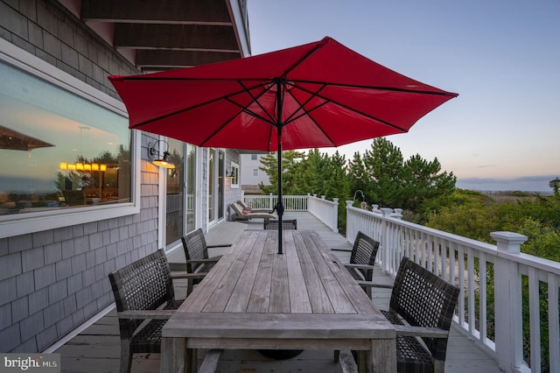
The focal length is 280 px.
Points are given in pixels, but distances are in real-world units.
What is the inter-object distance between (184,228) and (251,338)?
4622 millimetres

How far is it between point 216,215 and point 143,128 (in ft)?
20.2

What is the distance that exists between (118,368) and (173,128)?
76.1 inches

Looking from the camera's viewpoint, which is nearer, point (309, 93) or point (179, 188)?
point (309, 93)

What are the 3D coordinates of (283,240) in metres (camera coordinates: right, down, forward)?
(0.04, 0.58, 2.97)

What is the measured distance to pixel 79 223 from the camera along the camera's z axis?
2.57m

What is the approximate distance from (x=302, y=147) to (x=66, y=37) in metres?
2.66

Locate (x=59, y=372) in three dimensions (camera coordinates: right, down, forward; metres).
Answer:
(-1.51, 1.28, 1.90)

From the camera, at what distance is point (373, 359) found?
111cm

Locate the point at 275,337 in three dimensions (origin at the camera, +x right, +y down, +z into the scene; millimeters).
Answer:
(-19, 610, 1118)

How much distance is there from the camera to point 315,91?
2.30m

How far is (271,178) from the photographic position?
74.5ft

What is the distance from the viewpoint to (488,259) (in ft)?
7.14

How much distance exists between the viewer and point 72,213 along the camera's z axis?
8.16 feet

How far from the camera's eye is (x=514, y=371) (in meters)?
1.90

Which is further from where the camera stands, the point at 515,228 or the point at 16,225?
the point at 515,228

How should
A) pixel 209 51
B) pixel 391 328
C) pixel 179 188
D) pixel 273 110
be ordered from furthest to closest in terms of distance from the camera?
pixel 179 188 → pixel 209 51 → pixel 273 110 → pixel 391 328

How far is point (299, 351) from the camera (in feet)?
6.81

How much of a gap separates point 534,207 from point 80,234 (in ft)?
44.1

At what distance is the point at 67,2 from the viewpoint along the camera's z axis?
2.42 m

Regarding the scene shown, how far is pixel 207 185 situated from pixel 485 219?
11.2 meters

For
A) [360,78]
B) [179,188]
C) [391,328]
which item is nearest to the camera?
[391,328]
